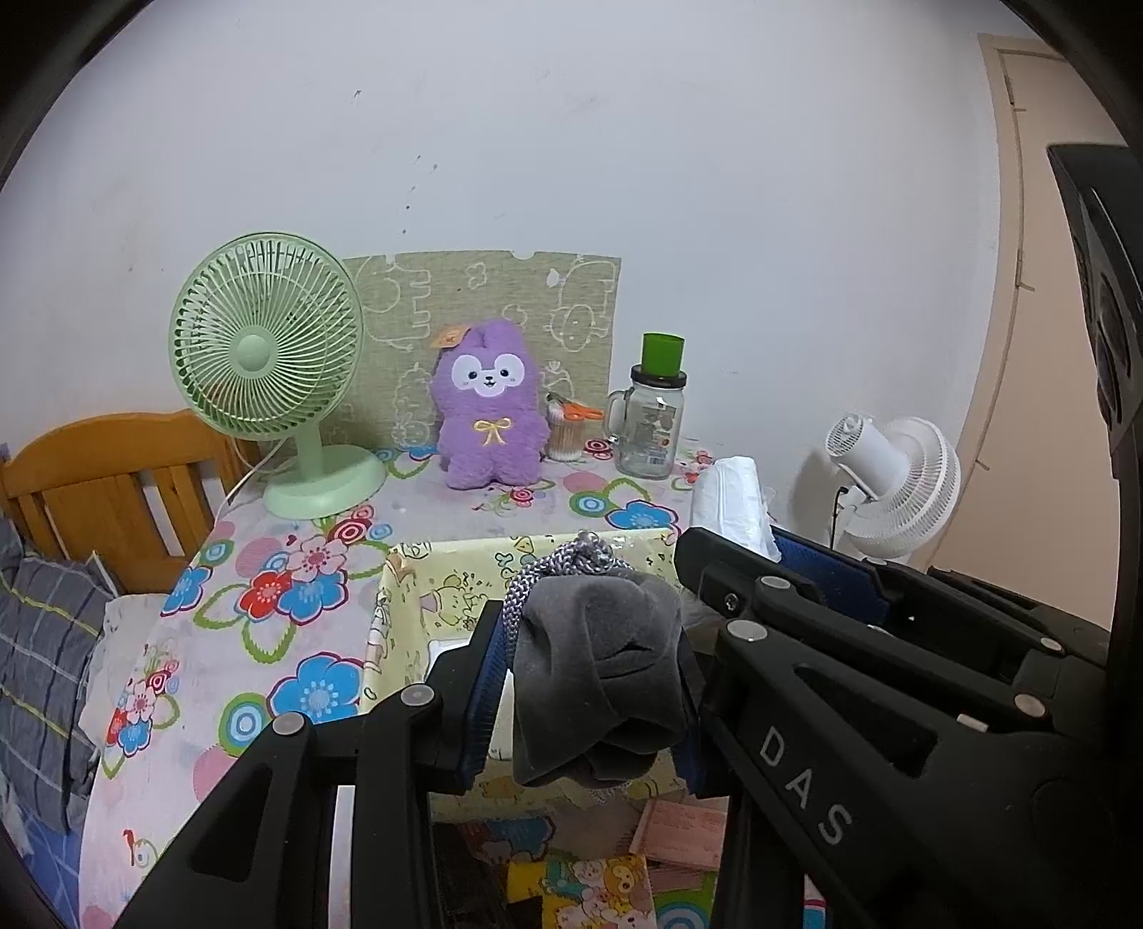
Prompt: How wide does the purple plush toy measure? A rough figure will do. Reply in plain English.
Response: Looks like 0.13 metres.

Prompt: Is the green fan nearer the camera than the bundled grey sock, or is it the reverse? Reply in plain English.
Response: Should be the bundled grey sock.

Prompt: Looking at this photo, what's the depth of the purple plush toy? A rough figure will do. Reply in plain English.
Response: 0.51 metres or so.

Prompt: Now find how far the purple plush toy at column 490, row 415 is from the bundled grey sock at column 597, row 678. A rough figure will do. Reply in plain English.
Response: Roughly 0.47 metres.

